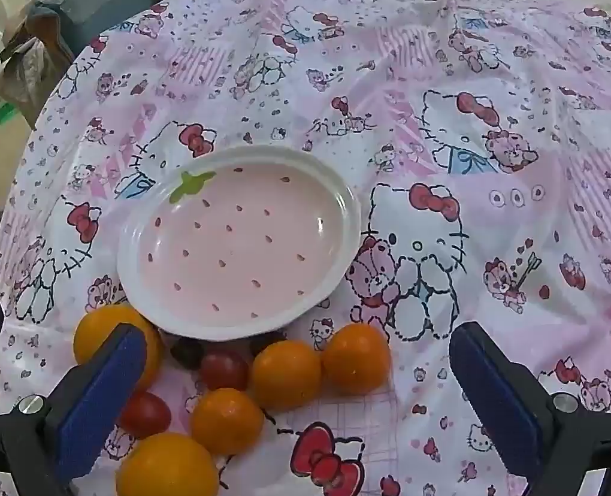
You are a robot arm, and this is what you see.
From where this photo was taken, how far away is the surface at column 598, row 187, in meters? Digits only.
0.265

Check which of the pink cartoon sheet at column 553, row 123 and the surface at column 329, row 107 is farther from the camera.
surface at column 329, row 107

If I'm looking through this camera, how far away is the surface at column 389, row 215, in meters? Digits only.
0.289

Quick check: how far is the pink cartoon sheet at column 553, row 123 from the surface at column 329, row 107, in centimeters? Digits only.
24.7

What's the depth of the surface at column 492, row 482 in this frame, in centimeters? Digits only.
16.5

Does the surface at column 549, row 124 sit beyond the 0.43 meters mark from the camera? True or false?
false

